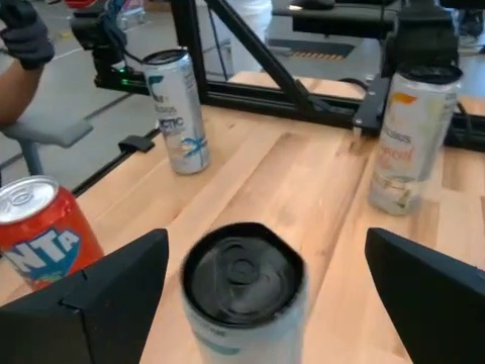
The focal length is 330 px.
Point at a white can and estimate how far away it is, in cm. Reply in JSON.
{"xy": [422, 95], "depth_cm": 28.6}
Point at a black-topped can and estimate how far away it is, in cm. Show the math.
Pixel: (244, 268)
Opposite edges: (183, 293), (305, 293)
Apparent span = 305 - 183 = 122 px
Real span ≈ 5.0 cm
Depth = focal length × real span / apparent span = 330 × 5.0 / 122 = 13.5 cm
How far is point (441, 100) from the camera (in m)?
0.28
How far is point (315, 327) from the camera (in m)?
0.28
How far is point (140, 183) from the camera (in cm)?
45.5
